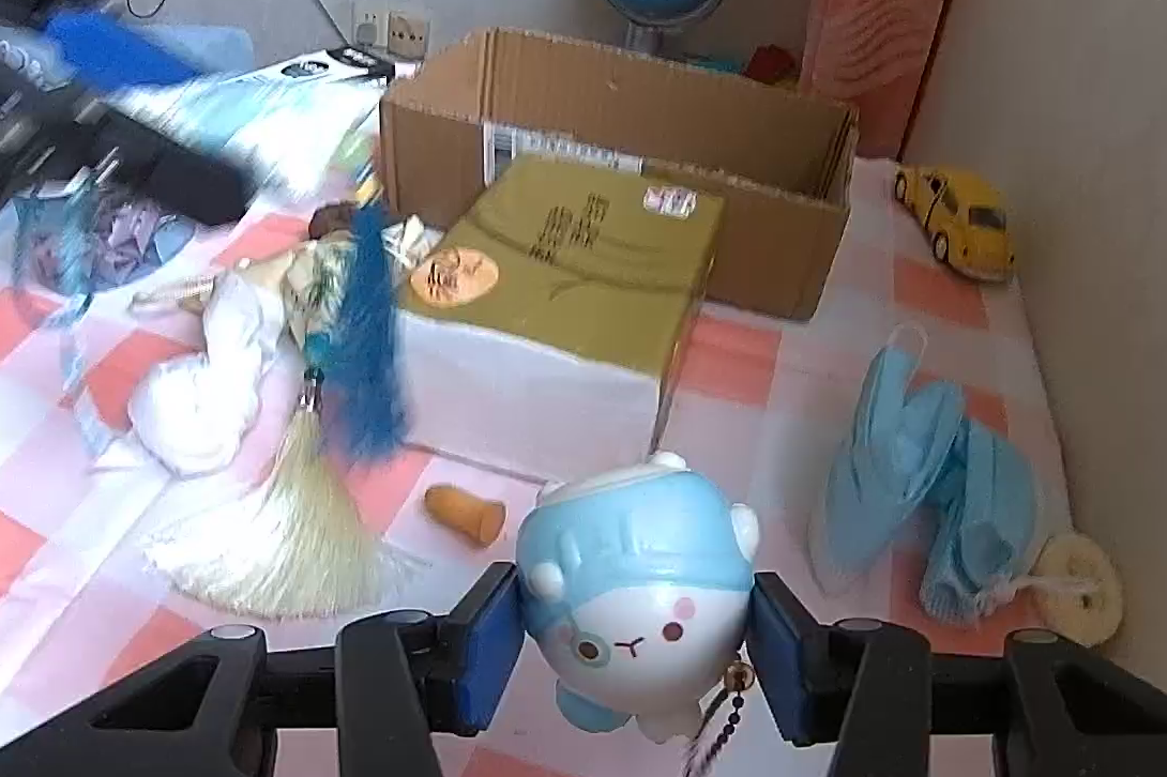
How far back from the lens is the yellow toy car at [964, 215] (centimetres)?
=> 42.7 cm.
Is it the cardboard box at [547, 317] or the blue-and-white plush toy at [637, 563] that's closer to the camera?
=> The blue-and-white plush toy.
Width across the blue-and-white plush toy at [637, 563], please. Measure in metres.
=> 0.037 m.
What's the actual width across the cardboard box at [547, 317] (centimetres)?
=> 9.3 cm.
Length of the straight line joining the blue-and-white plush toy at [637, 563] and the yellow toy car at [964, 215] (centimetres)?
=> 38.1 cm.
